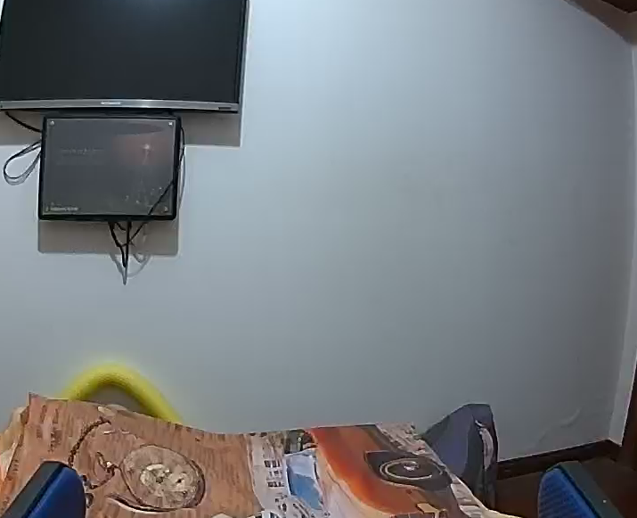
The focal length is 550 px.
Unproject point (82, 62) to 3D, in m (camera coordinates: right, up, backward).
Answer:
(-0.654, 0.562, -1.371)

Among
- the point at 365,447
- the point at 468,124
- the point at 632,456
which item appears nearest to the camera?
the point at 365,447

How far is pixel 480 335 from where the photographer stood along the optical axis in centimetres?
189.5

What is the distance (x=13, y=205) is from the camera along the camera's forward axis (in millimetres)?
1404

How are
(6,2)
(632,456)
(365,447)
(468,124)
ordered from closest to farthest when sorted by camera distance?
(365,447)
(6,2)
(468,124)
(632,456)

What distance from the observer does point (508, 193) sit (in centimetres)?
188.8

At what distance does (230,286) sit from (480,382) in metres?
0.98

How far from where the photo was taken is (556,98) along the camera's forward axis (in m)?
1.93

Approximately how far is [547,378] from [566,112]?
1.06 m

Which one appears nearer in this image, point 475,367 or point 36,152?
point 36,152

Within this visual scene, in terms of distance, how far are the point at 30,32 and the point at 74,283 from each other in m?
0.75

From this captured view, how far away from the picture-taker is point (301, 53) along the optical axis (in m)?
1.63

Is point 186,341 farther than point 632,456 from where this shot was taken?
No

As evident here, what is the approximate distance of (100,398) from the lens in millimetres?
1487

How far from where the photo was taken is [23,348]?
1.43 metres

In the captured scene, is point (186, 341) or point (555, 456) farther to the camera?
point (555, 456)

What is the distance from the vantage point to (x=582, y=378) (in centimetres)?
208.8

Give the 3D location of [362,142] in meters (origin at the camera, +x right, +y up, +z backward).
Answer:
(0.137, 0.370, -1.706)

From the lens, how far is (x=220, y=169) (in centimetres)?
158.1

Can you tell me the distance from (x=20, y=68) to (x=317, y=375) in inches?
51.28

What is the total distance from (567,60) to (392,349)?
4.424ft

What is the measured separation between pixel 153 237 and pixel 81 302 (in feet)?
0.93

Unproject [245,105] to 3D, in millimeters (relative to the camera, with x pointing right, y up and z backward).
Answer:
(-216, 461, -1590)
